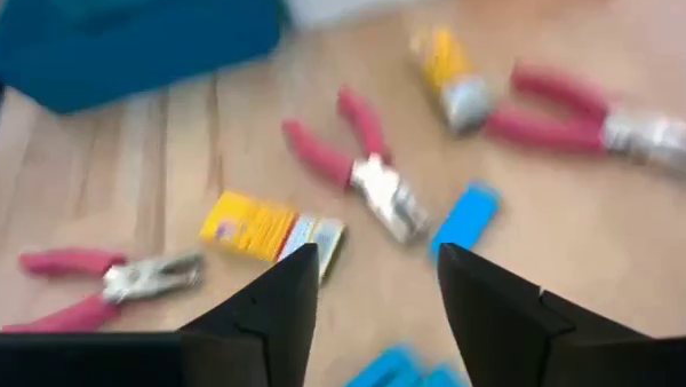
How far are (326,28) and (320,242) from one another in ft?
0.762

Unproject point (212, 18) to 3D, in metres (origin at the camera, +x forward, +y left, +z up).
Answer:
(0.302, 0.107, 0.143)

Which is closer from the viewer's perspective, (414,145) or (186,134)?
(414,145)

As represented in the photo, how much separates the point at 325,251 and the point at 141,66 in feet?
0.792

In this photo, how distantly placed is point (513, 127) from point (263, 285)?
0.228 meters

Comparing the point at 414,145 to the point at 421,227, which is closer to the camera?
the point at 421,227

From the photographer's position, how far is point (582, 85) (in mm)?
257

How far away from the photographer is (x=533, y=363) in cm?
6.2

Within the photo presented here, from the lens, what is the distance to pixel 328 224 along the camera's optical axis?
24.0 cm

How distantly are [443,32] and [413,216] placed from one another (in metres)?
0.169

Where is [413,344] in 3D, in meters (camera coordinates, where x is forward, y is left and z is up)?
(0.206, -0.039, -0.084)

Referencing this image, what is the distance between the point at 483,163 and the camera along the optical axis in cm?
25.7

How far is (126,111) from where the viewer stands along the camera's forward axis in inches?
13.64

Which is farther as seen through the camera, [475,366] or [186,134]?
[186,134]

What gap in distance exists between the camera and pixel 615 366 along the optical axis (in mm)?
46

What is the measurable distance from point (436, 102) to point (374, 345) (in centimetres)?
18.7

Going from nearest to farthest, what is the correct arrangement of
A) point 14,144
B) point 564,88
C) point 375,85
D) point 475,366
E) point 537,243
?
1. point 475,366
2. point 537,243
3. point 564,88
4. point 375,85
5. point 14,144

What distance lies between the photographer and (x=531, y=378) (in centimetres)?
6.3

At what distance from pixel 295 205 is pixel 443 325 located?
125mm

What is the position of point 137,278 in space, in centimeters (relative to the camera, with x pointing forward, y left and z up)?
(24.1, 13.5, -5.6)

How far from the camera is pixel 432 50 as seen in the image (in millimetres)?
297

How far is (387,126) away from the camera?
11.34 inches

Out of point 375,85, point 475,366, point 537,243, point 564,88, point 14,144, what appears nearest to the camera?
point 475,366
